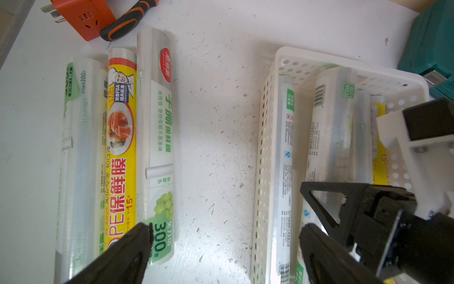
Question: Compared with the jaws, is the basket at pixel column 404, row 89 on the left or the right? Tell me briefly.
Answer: Right for the basket.

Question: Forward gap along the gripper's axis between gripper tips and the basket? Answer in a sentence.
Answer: That'd be 0.214m.

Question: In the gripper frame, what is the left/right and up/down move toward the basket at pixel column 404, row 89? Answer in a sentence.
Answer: Go 0.303m to the right and 0.040m up.

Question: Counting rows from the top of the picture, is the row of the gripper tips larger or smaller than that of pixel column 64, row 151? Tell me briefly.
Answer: The row number is larger for the gripper tips.

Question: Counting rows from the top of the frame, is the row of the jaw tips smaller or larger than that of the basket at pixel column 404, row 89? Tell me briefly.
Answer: The row number is larger for the jaw tips.

